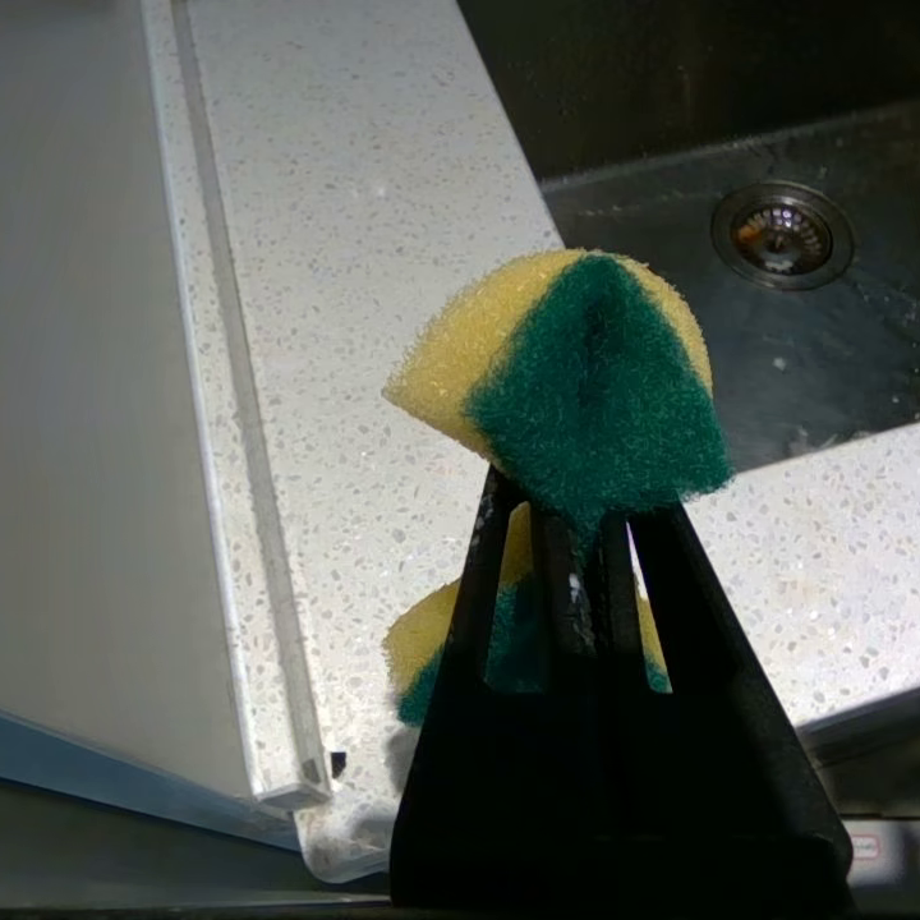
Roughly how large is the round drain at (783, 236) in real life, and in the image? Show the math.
Real span: about 11.7 cm
Endpoints: (712, 236), (850, 236)
Span in pixels = 850 - 712 = 138 px
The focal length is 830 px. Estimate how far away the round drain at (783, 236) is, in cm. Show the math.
Depth = focal length * real span / span in pixels = 830 * 11.7 / 138 = 70.4 cm
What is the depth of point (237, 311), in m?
0.383
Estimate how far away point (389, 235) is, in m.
0.410
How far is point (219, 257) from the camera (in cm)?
39.5
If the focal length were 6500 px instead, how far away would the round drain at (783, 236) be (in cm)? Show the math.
Depth = focal length * real span / span in pixels = 6500 * 11.7 / 138 = 551.1 cm
